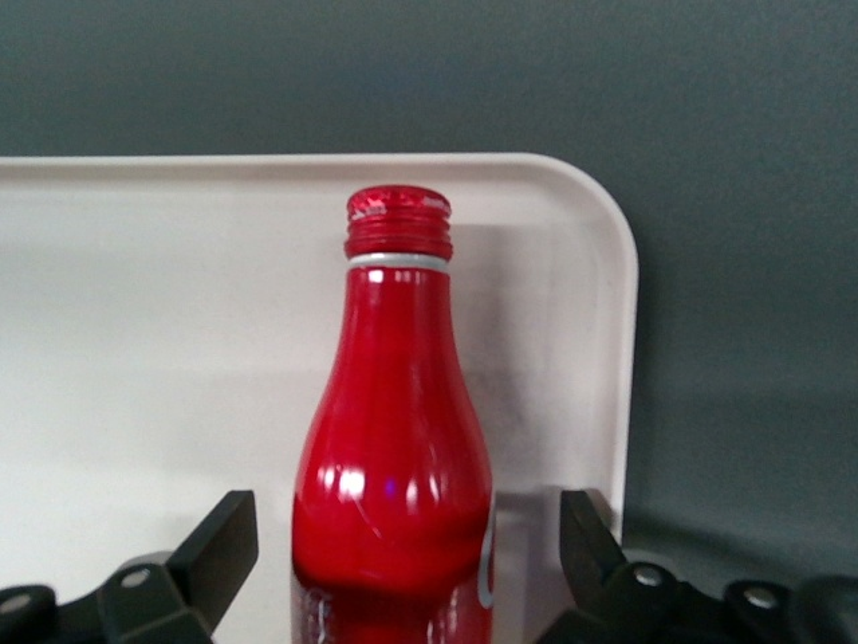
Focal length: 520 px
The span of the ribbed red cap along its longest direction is 1.1 inches.
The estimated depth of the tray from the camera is 7.4 inches.
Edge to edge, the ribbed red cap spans 0.7 inches.
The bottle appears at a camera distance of 4.7 inches.
